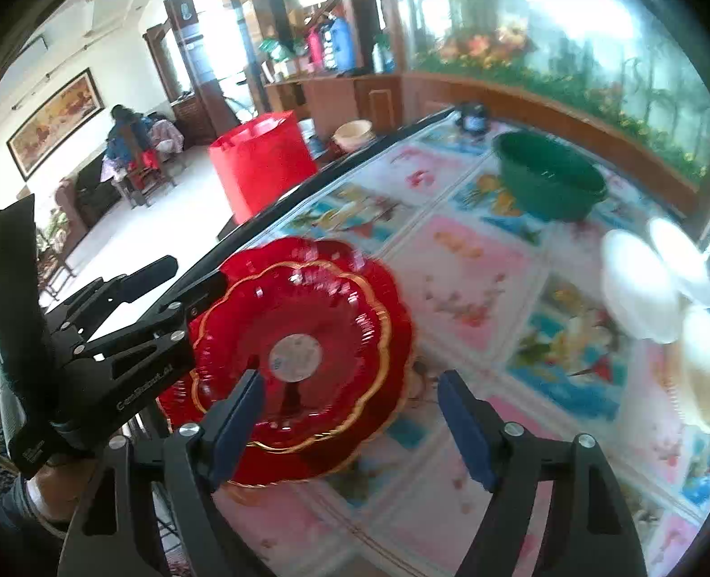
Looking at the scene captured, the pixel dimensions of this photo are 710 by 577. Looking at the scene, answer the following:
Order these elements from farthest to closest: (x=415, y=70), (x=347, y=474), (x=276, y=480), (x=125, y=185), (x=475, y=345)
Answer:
(x=125, y=185)
(x=415, y=70)
(x=475, y=345)
(x=347, y=474)
(x=276, y=480)

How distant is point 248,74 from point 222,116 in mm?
1569

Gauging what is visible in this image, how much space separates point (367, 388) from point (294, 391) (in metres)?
0.063

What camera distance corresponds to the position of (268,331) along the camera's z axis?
232 mm

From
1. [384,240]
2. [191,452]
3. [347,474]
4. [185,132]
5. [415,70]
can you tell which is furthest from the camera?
[185,132]

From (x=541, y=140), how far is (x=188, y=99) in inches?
162.34

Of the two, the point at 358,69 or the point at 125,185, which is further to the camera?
the point at 125,185

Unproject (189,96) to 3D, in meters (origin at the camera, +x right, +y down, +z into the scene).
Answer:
(-2.215, -2.638, 2.586)

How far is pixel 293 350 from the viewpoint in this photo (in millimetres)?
219

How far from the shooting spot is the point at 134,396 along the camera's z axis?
8.0cm

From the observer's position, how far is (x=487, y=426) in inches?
2.89

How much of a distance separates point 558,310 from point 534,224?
4.85 inches

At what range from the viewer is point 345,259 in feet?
0.731

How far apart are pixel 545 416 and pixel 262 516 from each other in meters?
0.222

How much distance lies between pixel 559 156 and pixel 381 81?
46.96 inches

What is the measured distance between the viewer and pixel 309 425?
0.155 meters

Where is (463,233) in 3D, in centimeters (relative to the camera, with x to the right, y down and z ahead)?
(11.8, -6.1, 28.2)

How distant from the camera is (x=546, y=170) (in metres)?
0.329

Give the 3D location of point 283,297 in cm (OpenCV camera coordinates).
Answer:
(-6.4, 0.8, 24.5)

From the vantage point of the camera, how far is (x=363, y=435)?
0.443 ft

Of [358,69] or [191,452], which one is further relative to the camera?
[358,69]

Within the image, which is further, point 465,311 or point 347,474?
point 465,311

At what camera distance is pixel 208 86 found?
2385 millimetres
